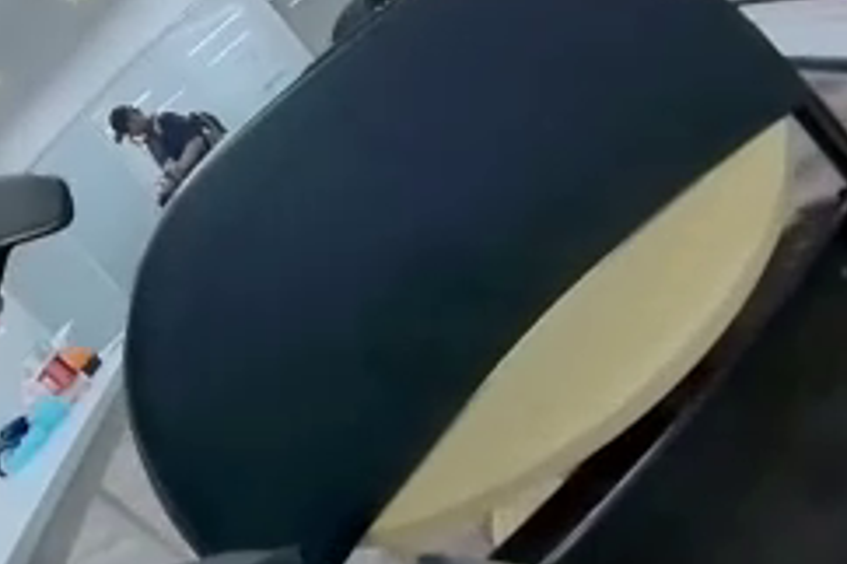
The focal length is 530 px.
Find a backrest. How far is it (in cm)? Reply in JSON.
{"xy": [421, 194], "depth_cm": 26.5}
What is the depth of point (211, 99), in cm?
488.8
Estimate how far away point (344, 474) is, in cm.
25.2
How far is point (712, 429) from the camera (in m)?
0.238
